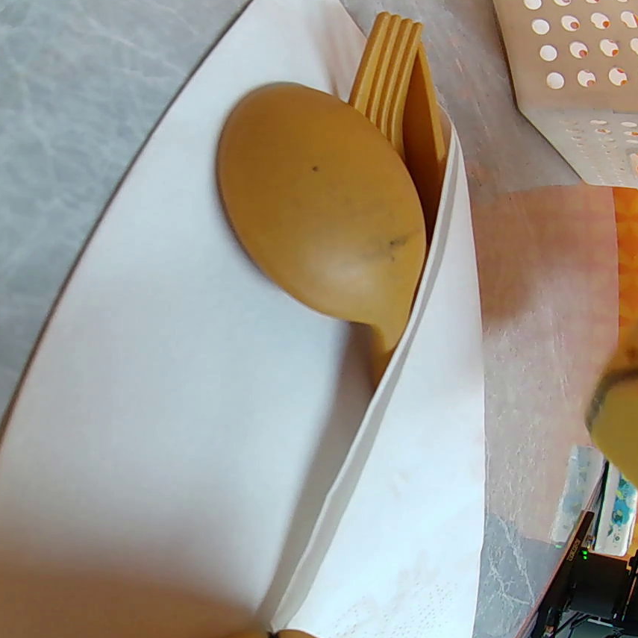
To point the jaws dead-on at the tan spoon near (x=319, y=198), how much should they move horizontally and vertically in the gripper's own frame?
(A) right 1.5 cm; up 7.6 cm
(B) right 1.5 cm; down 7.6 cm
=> A
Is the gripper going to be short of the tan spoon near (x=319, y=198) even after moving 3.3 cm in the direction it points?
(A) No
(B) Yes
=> A
